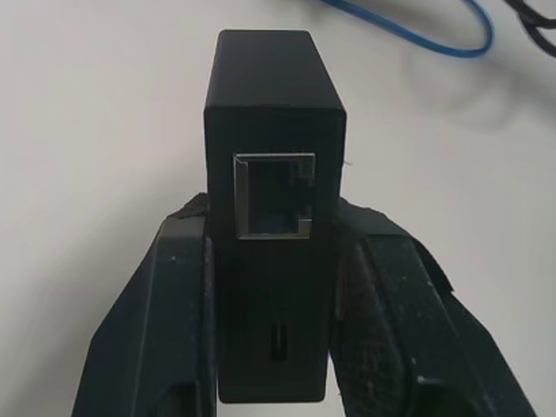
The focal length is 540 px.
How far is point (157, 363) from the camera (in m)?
0.06
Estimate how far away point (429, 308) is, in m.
0.06
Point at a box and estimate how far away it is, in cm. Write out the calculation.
Pixel: (274, 113)
Endpoints: (207, 216), (334, 216)
Size in the image = 334 - 207 = 127 px
Actual size: about 1.8 cm
Depth = focal length * actual size / size in the image = 540 * 1.8 / 127 = 7.7 cm
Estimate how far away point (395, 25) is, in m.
0.37
